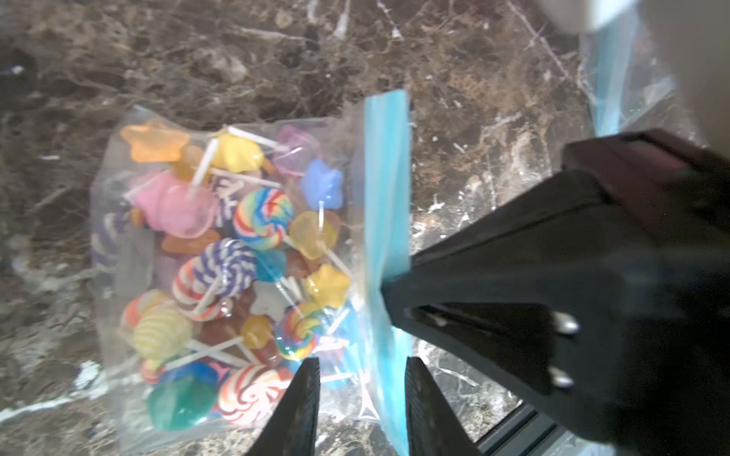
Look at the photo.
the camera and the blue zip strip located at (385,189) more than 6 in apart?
No.

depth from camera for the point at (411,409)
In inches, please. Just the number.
3.4

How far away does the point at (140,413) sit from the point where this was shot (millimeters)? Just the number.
125

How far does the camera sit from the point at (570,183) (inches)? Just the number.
3.1

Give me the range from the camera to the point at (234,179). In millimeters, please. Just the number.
114

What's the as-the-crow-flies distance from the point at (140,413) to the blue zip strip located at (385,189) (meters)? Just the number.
0.156

